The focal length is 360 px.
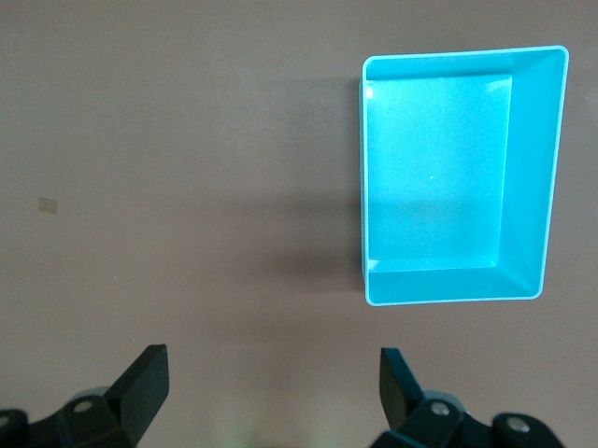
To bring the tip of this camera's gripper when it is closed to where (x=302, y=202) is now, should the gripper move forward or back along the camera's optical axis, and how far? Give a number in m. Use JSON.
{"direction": "forward", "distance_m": 0.406}

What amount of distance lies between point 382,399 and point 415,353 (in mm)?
532

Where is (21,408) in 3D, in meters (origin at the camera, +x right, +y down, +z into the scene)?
(-0.515, 0.336, 0.659)

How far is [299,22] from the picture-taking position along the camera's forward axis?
51.3cm

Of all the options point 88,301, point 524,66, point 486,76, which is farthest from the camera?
point 88,301

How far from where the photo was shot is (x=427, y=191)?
1.845 ft

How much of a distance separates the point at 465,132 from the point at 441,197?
0.103 meters

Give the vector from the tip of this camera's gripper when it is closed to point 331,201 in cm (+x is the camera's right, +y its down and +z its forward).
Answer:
(5.8, -9.8, 40.5)

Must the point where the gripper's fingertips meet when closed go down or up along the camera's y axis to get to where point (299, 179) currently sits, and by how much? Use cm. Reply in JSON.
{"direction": "up", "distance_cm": 13.1}

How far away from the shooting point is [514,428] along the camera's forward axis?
0.094 meters

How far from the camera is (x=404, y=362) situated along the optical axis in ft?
0.440

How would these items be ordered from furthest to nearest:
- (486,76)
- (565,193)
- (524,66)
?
(565,193)
(486,76)
(524,66)

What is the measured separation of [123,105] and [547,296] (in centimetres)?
74.4

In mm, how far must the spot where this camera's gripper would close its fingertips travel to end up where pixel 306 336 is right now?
475

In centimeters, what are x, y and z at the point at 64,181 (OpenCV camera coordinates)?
(-37.6, -7.0, 56.8)

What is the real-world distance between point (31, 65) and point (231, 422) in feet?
2.199

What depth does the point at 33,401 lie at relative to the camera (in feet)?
2.154

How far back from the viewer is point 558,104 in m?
0.439

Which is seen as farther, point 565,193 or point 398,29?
point 565,193

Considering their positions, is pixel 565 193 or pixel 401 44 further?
pixel 565 193

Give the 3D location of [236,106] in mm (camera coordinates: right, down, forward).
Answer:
(-97, -178, 540)

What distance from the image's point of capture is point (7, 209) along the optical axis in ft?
1.899

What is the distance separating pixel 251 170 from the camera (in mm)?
560

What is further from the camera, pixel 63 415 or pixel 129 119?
pixel 129 119

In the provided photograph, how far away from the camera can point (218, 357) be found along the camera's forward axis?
63.1 cm

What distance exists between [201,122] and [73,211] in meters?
0.256

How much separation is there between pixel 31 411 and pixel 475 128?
0.910 m
